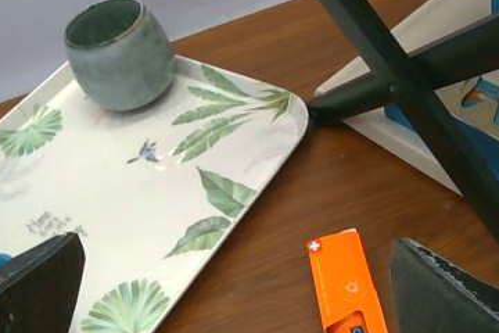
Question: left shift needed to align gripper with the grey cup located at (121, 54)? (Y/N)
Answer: Y

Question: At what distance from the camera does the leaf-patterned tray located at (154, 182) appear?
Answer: 0.47 m

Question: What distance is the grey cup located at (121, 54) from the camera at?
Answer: 0.48 m

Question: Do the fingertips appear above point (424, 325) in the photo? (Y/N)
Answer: Y

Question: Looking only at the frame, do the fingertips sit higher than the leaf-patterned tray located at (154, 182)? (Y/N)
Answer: N

